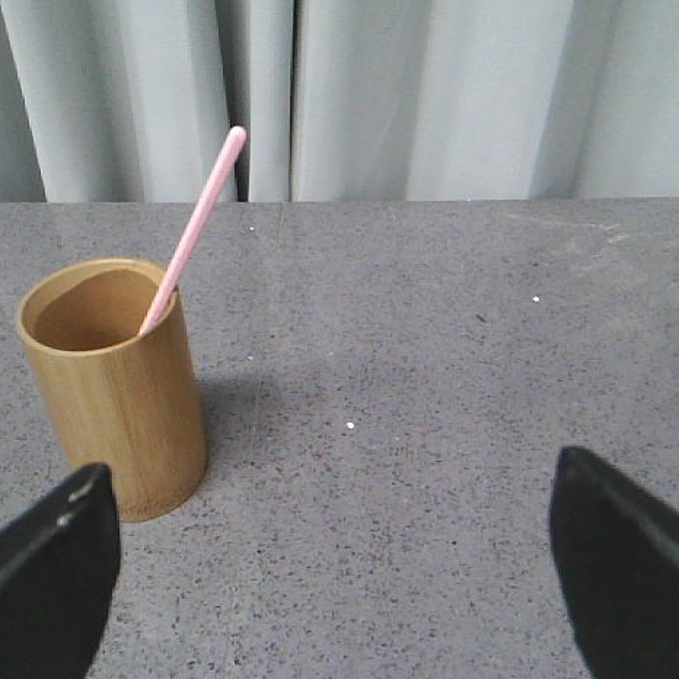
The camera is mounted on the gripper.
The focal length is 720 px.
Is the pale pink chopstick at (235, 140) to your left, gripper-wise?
yes
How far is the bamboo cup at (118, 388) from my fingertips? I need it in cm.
approx. 25.4 centimetres
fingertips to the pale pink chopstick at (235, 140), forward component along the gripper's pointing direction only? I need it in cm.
approx. 23.5 centimetres
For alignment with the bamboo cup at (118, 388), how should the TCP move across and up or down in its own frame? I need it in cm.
left: 10.6 centimetres, down: 8.6 centimetres
